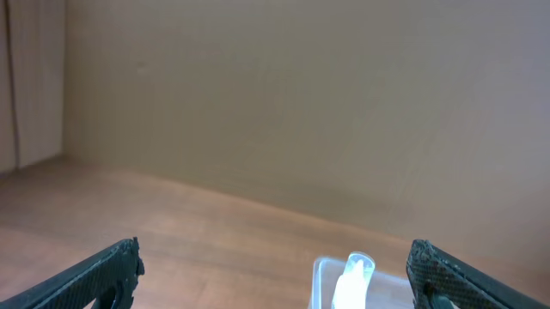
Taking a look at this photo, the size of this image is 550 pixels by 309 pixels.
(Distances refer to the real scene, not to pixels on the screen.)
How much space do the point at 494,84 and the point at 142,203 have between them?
0.740m

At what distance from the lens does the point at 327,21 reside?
529 mm

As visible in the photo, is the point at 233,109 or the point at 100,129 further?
the point at 100,129

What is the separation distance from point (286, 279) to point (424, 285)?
1.355 ft

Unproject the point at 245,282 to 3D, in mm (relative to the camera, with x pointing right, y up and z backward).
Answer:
(-46, -200, -436)

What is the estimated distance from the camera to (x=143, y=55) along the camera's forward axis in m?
0.596

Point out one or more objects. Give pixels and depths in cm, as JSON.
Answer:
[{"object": "bottle", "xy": [354, 274], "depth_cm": 30.9}]

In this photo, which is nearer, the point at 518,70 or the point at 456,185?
the point at 518,70

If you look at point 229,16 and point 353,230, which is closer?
point 229,16

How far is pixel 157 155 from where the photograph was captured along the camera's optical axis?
66.8 cm

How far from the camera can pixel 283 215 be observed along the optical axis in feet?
2.171

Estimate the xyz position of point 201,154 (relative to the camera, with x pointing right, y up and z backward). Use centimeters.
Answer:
(-17.2, 0.3, -65.4)

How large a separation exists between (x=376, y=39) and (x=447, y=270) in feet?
1.779

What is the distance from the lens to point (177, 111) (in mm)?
628

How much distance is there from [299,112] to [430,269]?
0.530 metres

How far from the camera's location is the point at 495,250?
657 millimetres

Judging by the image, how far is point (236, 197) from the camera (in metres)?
0.680

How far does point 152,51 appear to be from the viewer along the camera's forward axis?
59.1cm
